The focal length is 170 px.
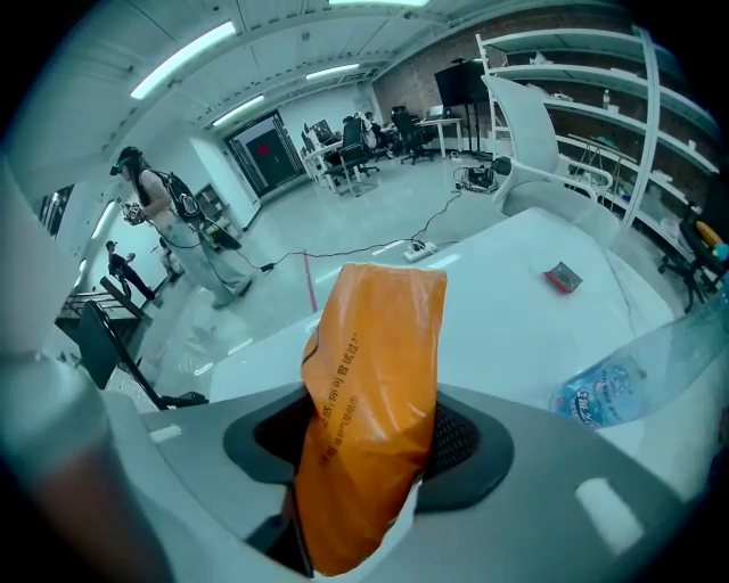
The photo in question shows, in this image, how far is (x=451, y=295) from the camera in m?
0.268

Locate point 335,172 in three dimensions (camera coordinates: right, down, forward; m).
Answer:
(-0.392, -1.666, 1.990)

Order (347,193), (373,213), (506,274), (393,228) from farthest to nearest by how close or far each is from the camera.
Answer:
(347,193), (373,213), (393,228), (506,274)

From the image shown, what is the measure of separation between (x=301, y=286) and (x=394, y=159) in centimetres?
408.3

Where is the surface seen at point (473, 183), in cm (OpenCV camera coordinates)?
(110.7, -115.8, 140.2)

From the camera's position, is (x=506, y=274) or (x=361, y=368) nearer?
(x=361, y=368)

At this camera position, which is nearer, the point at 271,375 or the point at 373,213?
the point at 271,375

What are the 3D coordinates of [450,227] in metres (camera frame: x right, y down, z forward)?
(0.615, -0.503, 1.114)

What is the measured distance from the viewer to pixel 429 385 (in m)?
0.065

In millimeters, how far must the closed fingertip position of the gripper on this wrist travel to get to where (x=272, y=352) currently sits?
261

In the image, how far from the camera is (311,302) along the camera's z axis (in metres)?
1.027

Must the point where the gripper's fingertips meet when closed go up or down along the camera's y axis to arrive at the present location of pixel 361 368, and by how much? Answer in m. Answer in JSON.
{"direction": "up", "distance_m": 0.023}

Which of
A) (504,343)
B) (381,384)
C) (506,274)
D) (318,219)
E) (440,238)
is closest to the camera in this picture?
(381,384)

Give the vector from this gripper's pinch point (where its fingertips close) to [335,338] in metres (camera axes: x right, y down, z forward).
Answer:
(-0.007, -0.033, -0.027)

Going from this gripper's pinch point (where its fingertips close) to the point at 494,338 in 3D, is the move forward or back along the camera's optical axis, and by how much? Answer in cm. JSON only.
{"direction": "forward", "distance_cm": 9.7}

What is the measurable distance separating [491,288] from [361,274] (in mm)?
267

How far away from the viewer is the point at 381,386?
0.066m

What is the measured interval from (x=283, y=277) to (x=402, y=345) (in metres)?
1.449

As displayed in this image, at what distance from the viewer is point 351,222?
5.268 feet

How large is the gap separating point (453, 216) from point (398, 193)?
91.9cm

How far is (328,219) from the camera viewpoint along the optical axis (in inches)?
73.54

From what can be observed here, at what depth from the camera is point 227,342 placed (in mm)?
1047

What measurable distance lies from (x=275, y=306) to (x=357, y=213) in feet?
4.139

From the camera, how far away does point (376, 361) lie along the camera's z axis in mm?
70

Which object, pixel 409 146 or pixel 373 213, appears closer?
pixel 373 213

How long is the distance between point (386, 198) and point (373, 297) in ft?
6.727

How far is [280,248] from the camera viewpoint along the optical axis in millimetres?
1755
